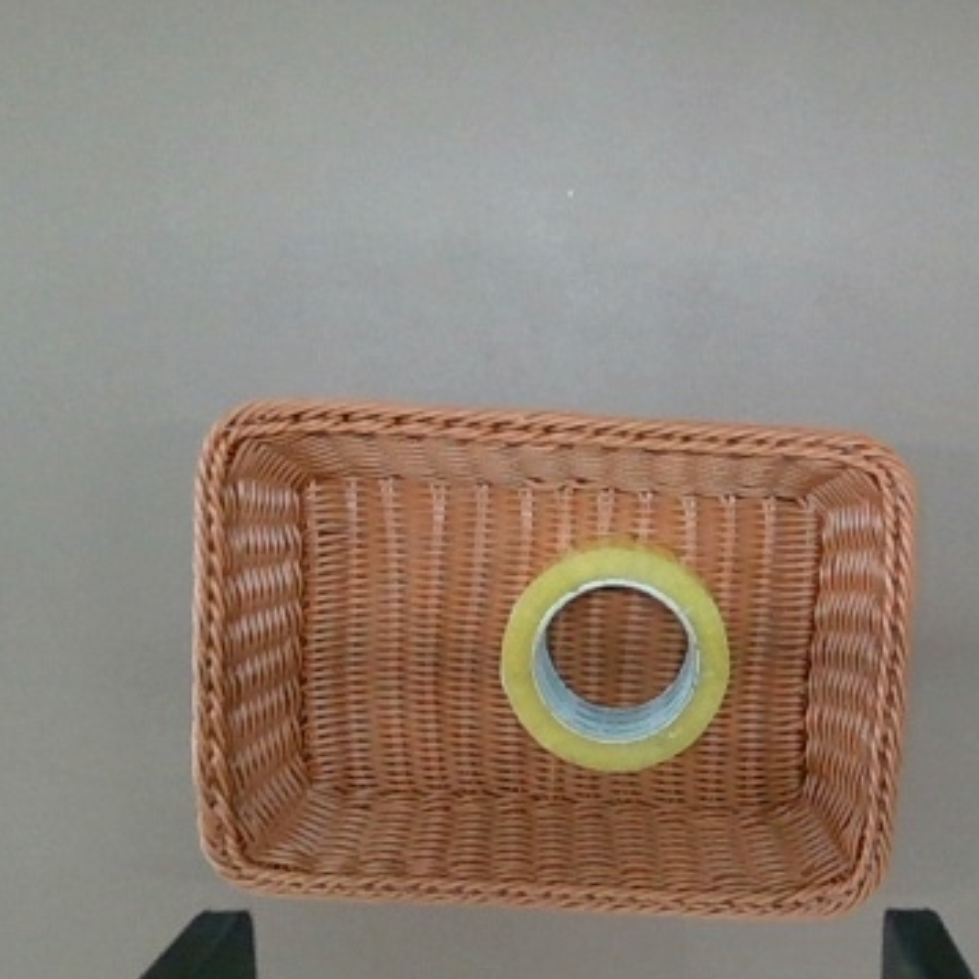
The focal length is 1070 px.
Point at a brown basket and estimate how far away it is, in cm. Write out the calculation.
Position in the image: (371, 536)
Edge pixels: (199, 643), (903, 677)
Apparent size = sqrt((903 - 199)^2 + (677 - 643)^2) = 705 px
Real size: about 33.7 cm
Depth = focal length * real size / apparent size = 1070 * 33.7 / 705 = 51.1 cm
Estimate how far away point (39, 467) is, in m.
0.550
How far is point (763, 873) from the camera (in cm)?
53.9
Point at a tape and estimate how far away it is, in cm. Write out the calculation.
Position in the image: (604, 739)
Edge pixels: (615, 544), (615, 771)
Apparent size = 771 - 544 = 227 px
Real size: about 11.2 cm
Depth = focal length * real size / apparent size = 1070 * 11.2 / 227 = 52.8 cm
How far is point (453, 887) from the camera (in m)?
0.517
